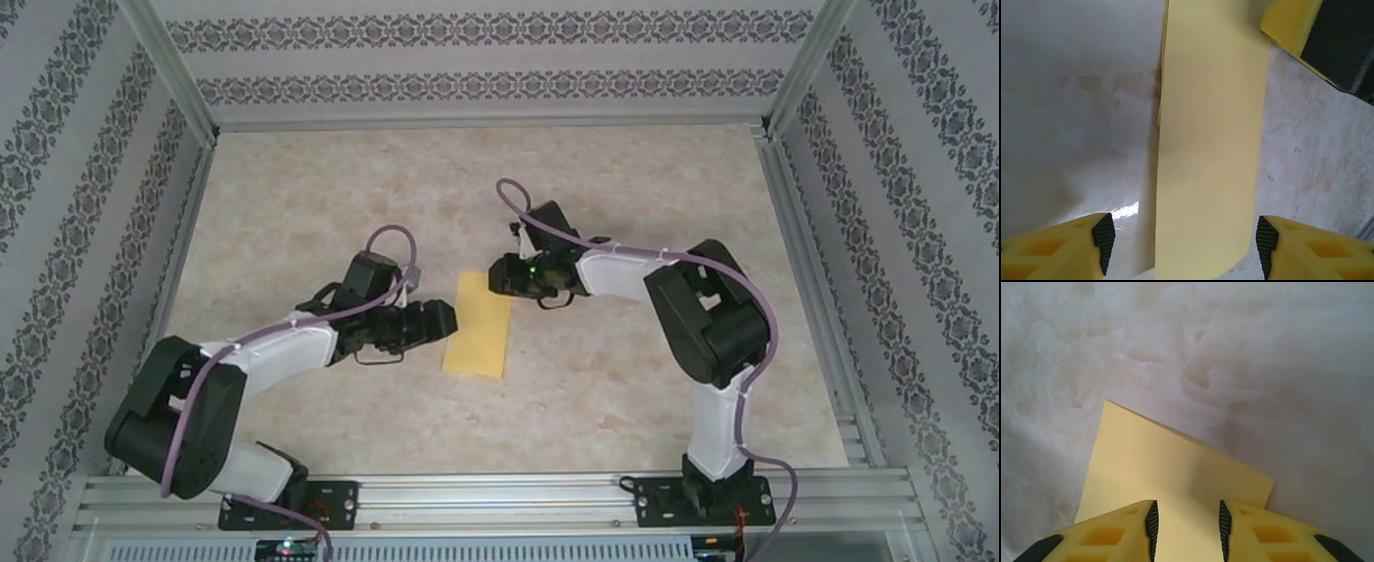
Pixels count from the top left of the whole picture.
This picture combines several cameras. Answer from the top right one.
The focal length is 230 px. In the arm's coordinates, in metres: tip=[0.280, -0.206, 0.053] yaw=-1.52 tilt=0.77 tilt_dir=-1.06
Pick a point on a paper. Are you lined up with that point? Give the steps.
Paper: at (1208, 146)
Spot straight below the gripper: (1137, 197)
Offset right in the picture ≈ 0.052 m
Offset up in the picture ≈ 0.023 m
Picture right, in the arm's axes = (cos(yaw), sin(yaw)) = (cos(-1.52), sin(-1.52)) = (0.051, -0.999)
Picture up, in the arm's axes = (-sin(yaw), cos(yaw)) = (0.999, 0.051)
Move = offset right * picture right + offset up * picture up = 0.052 * (0.051, -0.999) + 0.023 * (0.999, 0.051) = (0.026, -0.051) m
New position = tip + move = (0.280, -0.206) + (0.026, -0.051) = (0.306, -0.257) m
Length of the move = sqrt(0.026^2 + (-0.051)^2) = 0.057 m
Lined up (within 0.02 m)? 0.057 >= 0.02, so no
